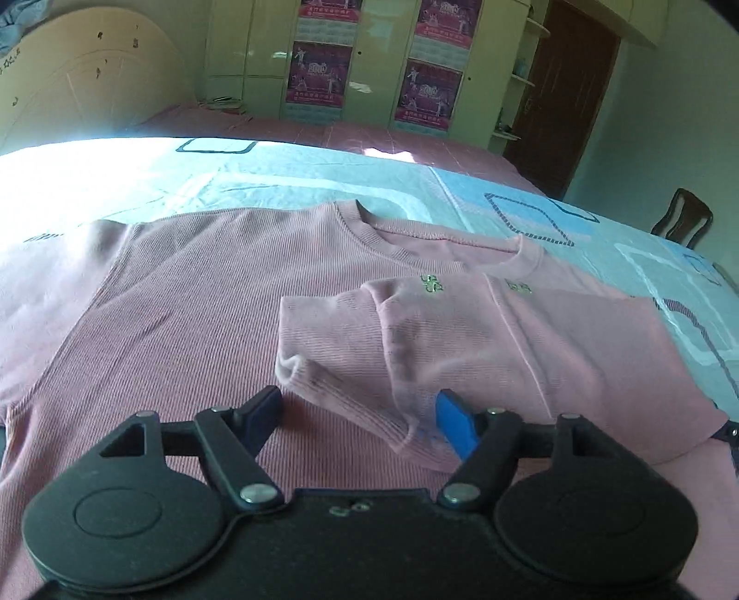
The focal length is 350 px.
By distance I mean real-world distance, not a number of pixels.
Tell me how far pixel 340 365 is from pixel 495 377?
9.0 cm

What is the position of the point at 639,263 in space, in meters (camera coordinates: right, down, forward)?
(0.423, -0.076, 0.396)

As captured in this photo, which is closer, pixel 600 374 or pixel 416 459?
pixel 416 459

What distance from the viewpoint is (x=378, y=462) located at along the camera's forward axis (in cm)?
14.0

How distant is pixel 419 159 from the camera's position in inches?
50.87

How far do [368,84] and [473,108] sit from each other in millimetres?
772

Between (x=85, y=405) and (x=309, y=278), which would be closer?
(x=85, y=405)

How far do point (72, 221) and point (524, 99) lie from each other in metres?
3.261

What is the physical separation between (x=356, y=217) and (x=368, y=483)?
0.215 metres

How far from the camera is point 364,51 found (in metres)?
1.789

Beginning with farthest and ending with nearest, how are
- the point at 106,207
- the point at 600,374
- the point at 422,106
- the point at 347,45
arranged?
1. the point at 422,106
2. the point at 347,45
3. the point at 106,207
4. the point at 600,374

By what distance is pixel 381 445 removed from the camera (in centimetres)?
14.5

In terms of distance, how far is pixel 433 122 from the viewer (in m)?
2.152

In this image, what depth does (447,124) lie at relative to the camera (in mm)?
2163

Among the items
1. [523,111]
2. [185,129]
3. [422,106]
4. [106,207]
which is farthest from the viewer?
[523,111]

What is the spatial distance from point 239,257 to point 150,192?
0.539 ft

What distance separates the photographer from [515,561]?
41 mm

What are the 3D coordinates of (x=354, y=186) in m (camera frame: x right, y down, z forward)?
(-0.008, -0.139, 0.359)

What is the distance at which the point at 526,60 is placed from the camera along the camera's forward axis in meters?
2.036

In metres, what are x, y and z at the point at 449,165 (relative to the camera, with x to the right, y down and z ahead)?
(0.363, -0.617, 1.315)

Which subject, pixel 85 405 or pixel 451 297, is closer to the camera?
pixel 85 405

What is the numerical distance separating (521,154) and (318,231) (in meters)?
3.201

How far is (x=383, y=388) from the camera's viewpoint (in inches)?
6.41
